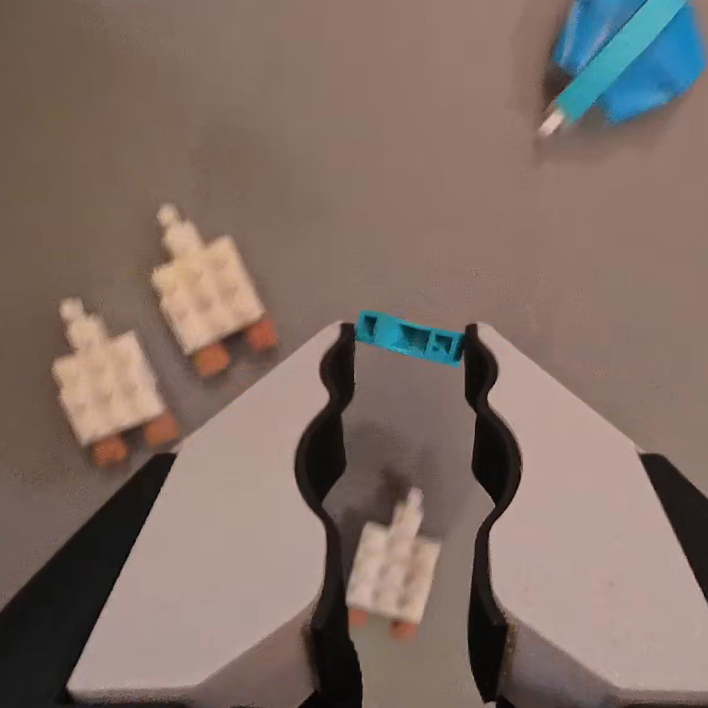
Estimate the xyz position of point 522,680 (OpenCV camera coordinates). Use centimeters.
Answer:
(2.0, 3.8, 7.0)

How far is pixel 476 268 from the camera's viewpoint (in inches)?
7.35

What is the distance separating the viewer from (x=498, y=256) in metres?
0.186

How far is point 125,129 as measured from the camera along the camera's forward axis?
0.612ft

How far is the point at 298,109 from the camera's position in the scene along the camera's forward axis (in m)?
0.184

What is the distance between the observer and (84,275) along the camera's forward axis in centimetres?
19.1

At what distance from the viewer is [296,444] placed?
0.321ft

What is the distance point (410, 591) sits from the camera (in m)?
0.187

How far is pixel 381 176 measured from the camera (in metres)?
0.185

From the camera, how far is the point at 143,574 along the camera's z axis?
77 millimetres
